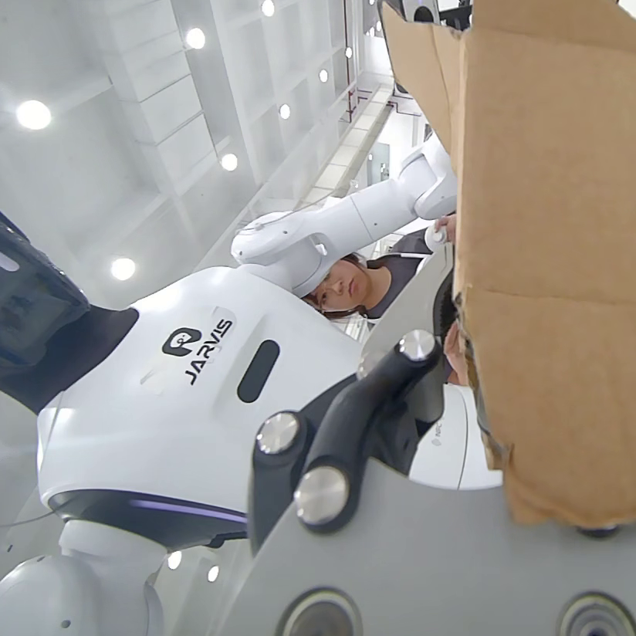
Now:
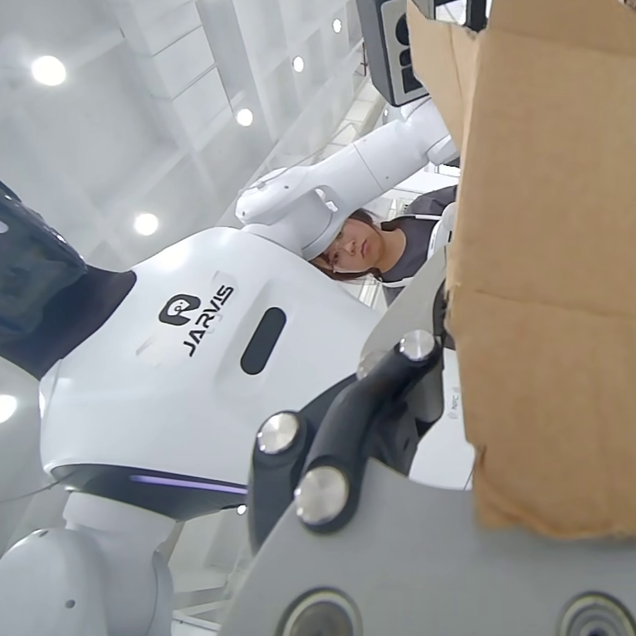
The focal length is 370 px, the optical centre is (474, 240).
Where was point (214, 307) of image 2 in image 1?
[214, 339]
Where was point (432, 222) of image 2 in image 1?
[417, 260]
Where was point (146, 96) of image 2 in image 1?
[130, 141]
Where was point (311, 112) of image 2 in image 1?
[296, 157]
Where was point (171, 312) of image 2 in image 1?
[174, 344]
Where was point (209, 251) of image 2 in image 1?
[207, 288]
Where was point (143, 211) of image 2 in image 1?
[121, 255]
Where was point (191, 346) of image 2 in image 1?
[193, 375]
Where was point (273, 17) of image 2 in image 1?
[261, 67]
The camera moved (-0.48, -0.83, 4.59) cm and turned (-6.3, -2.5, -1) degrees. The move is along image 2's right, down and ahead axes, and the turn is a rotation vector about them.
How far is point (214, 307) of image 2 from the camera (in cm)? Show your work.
In image 1: (214, 339)
Lens distortion: small
With the camera's turn undone = (214, 339) rotated by (6.3, 2.5, 1) degrees = (241, 290)
Shift in x = 241 - 214 = 27 px
Pixels from centre = 241 - 474 = -233 px
Depth = (focal length * move right - pixels from centre * move ahead) / shift = (370 * (-0.48) - (-233) * 4.59) / 27 = (-177.6 - (-1069.47)) / 27 = 891.87 / 27 = 33.0 cm
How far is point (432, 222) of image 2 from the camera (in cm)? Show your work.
In image 1: (417, 260)
Lens distortion: small
With the camera's turn undone = (417, 260) rotated by (6.3, 2.5, 1) degrees = (433, 218)
Shift in y = 218 - 222 = -4 px, too small to triangulate
Estimated depth: about 97.0 cm
